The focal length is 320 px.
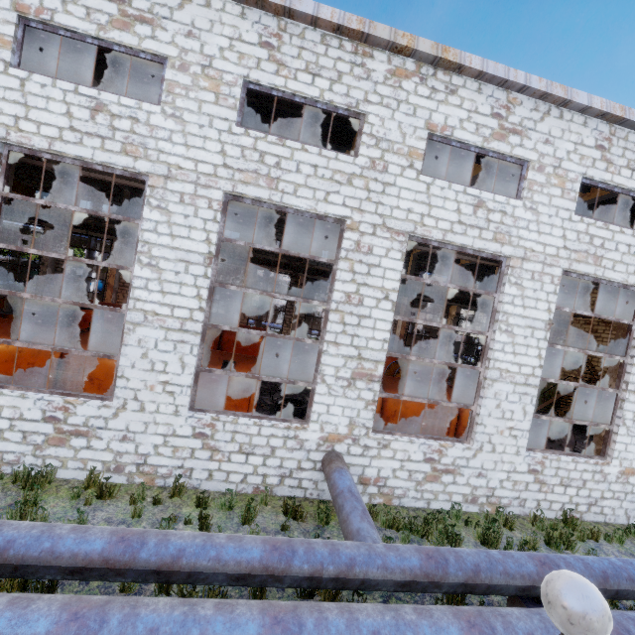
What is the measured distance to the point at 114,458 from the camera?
718cm

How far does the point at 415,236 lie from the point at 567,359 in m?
20.4

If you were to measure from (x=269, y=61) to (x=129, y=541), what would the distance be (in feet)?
30.6

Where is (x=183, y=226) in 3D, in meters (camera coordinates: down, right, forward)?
(-2.03, -3.00, 7.09)

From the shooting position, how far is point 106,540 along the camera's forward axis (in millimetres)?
4137

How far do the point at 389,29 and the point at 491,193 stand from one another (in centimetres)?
454

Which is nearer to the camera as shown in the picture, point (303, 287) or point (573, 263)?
point (573, 263)

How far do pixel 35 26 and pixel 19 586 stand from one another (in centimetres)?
1015

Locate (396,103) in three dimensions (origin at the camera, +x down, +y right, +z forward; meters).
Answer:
(-5.15, 1.90, 7.64)

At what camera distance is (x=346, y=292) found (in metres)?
7.75

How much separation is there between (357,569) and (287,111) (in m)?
12.8

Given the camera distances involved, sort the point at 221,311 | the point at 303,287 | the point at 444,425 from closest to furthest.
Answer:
1. the point at 444,425
2. the point at 303,287
3. the point at 221,311

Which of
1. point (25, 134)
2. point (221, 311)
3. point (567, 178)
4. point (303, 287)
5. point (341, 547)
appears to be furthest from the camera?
point (221, 311)

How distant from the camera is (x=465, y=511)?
8.61 metres

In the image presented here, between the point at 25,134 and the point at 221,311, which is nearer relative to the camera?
the point at 25,134

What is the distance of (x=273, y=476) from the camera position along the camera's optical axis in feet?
25.4

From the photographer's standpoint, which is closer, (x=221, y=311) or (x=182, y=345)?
(x=182, y=345)

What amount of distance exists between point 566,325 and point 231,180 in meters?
34.2

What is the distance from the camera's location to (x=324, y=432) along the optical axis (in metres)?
7.88

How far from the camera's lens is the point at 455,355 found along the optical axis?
47312 mm

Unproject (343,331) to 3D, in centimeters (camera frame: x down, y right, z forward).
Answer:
(35, 65, 780)

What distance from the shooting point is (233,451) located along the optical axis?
298 inches

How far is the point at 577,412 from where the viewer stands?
2019 cm
